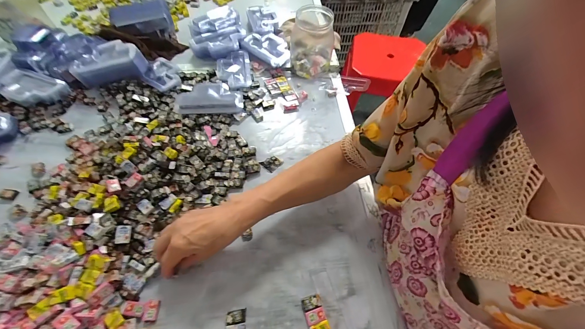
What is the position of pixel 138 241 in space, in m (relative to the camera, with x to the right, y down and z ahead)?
(-0.238, 0.119, 0.386)

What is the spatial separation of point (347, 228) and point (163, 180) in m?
0.33

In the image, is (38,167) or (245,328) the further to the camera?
(38,167)

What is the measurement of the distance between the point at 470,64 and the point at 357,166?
0.20 meters

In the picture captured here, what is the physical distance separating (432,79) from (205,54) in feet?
1.81

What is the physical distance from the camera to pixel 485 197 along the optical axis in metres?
0.21

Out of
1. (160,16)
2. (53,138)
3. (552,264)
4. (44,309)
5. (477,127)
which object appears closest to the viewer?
(552,264)

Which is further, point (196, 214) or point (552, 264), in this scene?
point (196, 214)

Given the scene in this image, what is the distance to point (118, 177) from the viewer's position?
43.7 cm

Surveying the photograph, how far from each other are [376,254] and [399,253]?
55mm

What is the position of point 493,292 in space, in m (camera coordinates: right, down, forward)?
(0.165, 0.105, 0.204)

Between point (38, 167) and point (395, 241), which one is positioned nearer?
point (395, 241)

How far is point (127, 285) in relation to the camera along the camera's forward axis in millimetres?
358

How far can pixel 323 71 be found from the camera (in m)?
0.62

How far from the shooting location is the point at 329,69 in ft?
2.10

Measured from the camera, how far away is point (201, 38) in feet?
2.05

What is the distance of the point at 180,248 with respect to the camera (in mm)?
318

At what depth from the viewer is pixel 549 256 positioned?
0.16 metres

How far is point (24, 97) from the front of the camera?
50.5 cm

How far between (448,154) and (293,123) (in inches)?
13.61

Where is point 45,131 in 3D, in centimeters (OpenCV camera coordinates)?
(-50.5, -6.8, 50.8)

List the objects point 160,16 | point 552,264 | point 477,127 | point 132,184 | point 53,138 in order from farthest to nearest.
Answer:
point 160,16 > point 53,138 > point 132,184 > point 477,127 > point 552,264

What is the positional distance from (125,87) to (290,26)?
1.470 feet
